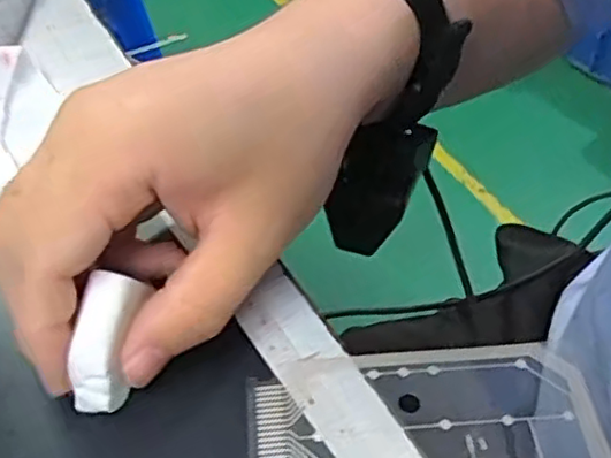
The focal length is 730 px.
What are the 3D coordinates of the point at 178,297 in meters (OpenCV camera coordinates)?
(-0.037, 0.020, 0.216)

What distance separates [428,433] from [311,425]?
3.5 centimetres

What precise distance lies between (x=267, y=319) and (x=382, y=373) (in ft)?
0.14

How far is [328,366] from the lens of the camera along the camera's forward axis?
230 mm

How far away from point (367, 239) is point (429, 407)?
0.09 meters

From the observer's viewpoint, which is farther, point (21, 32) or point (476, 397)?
point (21, 32)

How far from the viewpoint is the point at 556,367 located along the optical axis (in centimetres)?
23.0

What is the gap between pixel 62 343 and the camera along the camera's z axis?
208 mm

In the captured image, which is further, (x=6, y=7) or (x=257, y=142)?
(x=6, y=7)

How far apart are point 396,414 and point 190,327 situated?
2.64 inches

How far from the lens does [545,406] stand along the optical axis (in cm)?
22.0

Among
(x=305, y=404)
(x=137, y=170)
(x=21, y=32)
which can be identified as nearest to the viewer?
(x=137, y=170)

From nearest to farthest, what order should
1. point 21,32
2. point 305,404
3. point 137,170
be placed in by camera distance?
1. point 137,170
2. point 305,404
3. point 21,32

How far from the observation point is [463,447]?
21.2cm

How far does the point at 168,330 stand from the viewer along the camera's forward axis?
0.22 m

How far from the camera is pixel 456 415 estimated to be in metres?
0.22

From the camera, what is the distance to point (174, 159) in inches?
7.92

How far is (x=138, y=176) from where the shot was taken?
0.649ft

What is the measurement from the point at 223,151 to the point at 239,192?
0.042 ft

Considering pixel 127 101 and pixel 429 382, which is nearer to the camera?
pixel 127 101

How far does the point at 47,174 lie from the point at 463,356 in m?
0.14

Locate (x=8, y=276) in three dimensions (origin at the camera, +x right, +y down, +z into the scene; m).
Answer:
(-0.081, 0.013, 0.203)

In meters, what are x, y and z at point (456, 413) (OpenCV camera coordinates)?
(0.045, 0.056, 0.219)
